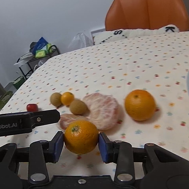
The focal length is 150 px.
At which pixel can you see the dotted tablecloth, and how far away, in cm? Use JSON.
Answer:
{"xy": [136, 63], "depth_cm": 31.3}

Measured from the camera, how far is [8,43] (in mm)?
1957

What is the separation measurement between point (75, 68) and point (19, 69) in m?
1.911

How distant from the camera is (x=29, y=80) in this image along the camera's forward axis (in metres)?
0.451

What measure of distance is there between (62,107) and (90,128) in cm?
15.7

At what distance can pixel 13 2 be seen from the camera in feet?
4.945

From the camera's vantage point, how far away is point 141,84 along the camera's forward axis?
253 millimetres

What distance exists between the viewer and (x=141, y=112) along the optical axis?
17.5 cm

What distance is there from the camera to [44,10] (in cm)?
156.0

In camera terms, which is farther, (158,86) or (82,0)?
(82,0)

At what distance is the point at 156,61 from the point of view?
0.295m

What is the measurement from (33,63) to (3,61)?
2.565 ft

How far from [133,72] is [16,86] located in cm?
206.9

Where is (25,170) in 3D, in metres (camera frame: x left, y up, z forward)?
(0.095, -0.107, 0.173)

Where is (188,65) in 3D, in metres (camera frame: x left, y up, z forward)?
(-0.189, 0.058, 0.248)

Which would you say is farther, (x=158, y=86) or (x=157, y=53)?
(x=157, y=53)

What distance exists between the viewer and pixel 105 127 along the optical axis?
18.0 cm

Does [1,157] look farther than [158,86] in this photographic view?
No
